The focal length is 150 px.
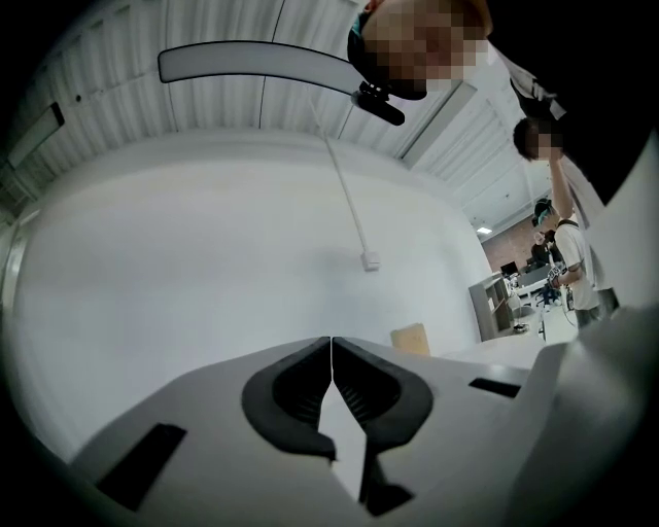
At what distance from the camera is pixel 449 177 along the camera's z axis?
1.594 m

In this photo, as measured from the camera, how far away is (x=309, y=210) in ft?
2.473

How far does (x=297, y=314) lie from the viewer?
56.0 cm

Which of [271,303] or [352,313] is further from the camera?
[352,313]

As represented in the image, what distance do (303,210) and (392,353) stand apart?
0.751 m

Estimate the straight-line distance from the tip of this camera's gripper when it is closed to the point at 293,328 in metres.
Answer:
0.488

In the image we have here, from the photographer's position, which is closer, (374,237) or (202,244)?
(202,244)

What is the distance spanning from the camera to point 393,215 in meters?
0.968

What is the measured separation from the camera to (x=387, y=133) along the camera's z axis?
1.137 m

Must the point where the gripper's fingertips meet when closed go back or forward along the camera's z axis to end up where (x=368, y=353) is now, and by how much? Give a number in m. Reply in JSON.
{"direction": "back", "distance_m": 0.030}

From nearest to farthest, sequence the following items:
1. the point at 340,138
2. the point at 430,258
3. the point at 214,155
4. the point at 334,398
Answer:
the point at 334,398
the point at 214,155
the point at 430,258
the point at 340,138

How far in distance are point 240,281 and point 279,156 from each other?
792mm

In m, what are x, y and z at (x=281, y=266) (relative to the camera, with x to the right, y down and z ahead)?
(-0.193, 0.015, 0.608)

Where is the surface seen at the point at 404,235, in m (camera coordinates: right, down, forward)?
(0.476, -0.174, 0.931)

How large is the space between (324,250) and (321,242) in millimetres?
43

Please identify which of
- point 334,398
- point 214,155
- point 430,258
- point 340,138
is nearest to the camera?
point 334,398

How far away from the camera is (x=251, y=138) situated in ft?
2.728

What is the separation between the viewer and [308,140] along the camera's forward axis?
100.3 cm

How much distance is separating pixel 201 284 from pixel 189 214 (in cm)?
33.7

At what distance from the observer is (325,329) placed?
57.3cm

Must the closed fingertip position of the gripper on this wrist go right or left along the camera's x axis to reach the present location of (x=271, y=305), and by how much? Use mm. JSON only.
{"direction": "left", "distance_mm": 223}

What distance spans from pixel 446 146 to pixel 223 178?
1.971m

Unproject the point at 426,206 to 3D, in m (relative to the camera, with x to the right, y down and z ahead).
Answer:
(0.858, -0.495, 1.201)

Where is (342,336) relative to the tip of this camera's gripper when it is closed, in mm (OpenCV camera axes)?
(42, 243, 476)

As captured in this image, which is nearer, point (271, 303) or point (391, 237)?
point (271, 303)

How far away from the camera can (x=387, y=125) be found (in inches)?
41.57

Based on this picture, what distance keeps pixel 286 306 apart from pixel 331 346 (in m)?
0.500
